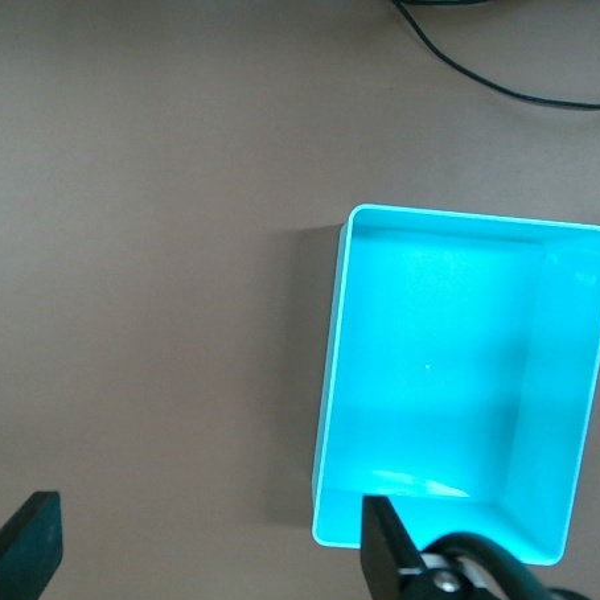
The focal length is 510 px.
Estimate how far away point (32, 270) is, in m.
0.549
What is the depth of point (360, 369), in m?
0.560
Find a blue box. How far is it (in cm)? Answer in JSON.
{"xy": [471, 316], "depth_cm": 55.0}
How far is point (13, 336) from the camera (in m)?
0.559
